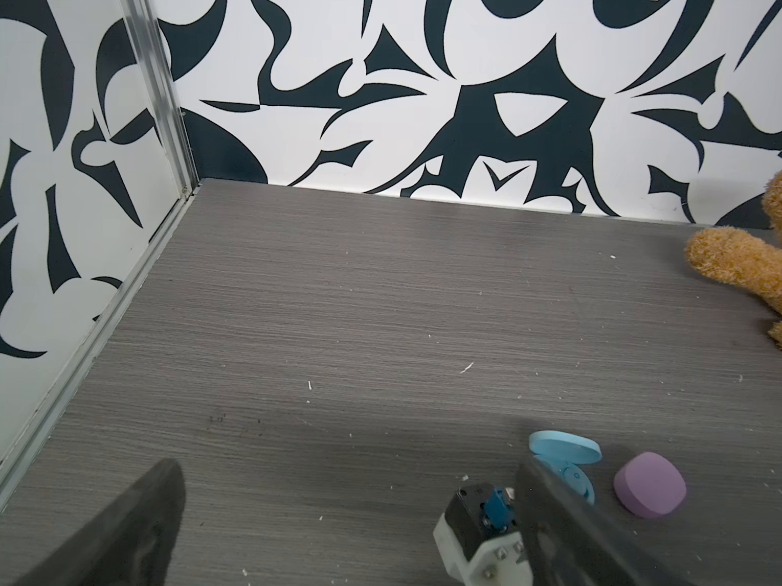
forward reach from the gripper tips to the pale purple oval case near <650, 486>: 13.6 centimetres.
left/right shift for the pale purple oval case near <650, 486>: Right by 27.7 centimetres.
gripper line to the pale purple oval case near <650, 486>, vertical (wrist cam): Down by 20.2 centimetres.
